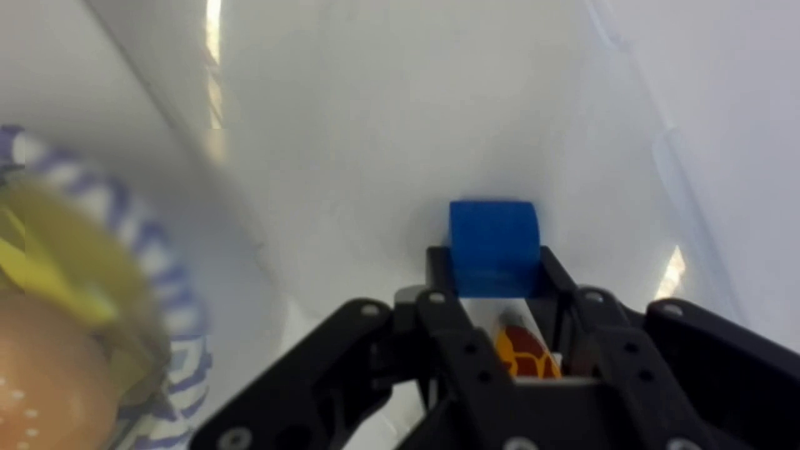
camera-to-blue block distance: 15.8 cm
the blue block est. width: 3.0 cm
